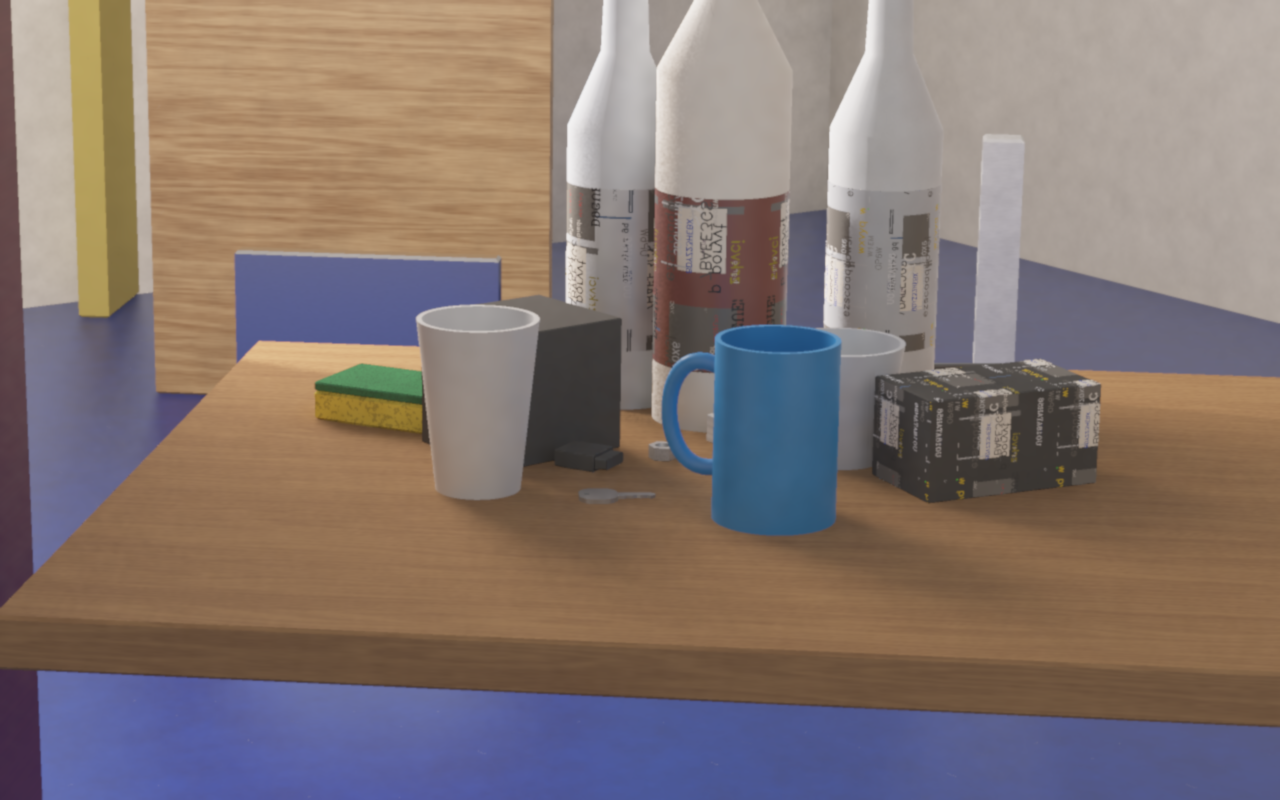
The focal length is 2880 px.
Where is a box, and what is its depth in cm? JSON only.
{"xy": [985, 430], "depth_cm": 174.0}
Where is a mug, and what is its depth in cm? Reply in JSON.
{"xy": [767, 427], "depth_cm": 165.3}
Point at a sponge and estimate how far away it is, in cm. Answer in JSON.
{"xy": [372, 397], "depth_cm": 188.2}
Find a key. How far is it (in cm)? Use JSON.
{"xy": [608, 495], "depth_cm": 173.3}
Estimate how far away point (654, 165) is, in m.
1.908
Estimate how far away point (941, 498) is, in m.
1.738
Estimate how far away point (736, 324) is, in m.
1.871
